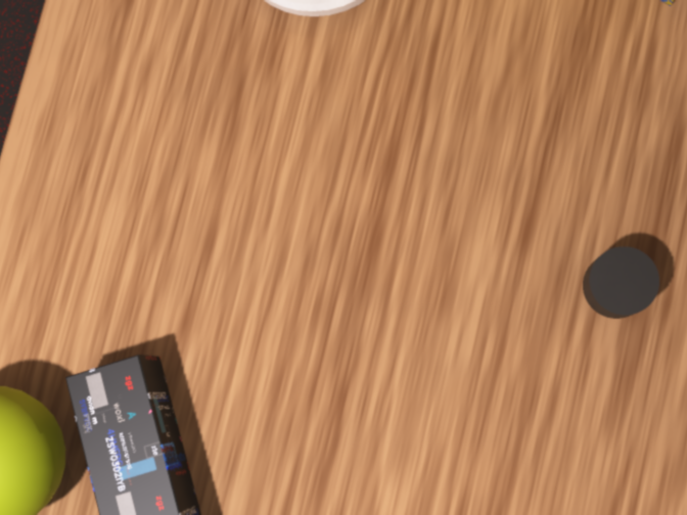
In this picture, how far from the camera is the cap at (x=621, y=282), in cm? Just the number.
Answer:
50.7
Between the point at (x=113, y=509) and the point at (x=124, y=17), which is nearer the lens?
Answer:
point at (x=113, y=509)
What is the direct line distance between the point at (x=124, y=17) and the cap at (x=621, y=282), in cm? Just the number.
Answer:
33.9
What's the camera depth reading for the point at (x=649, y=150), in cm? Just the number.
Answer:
54.3
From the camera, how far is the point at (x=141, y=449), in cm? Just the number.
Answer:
51.5
